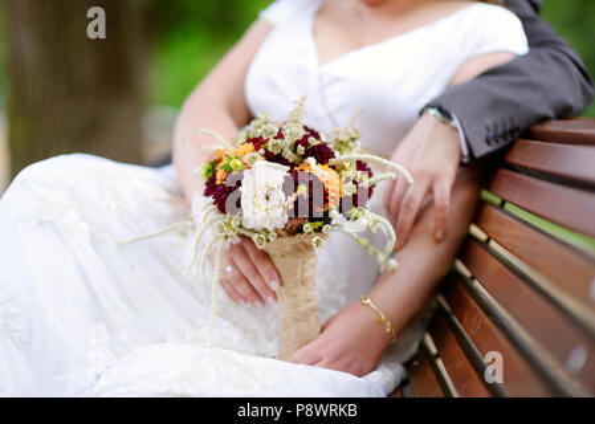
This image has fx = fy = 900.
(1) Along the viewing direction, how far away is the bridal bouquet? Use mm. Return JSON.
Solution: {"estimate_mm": 1032}
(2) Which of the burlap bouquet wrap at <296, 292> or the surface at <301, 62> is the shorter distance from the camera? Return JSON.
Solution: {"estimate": "burlap bouquet wrap at <296, 292>"}
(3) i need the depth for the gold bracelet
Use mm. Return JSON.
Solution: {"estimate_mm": 1208}
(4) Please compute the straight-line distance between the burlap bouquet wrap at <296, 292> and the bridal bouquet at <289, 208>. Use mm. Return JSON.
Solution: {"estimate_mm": 176}
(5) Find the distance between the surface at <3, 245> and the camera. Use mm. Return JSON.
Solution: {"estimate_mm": 1127}
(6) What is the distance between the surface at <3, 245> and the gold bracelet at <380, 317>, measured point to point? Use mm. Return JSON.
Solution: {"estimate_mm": 498}
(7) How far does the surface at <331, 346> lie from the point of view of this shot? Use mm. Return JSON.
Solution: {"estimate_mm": 1170}
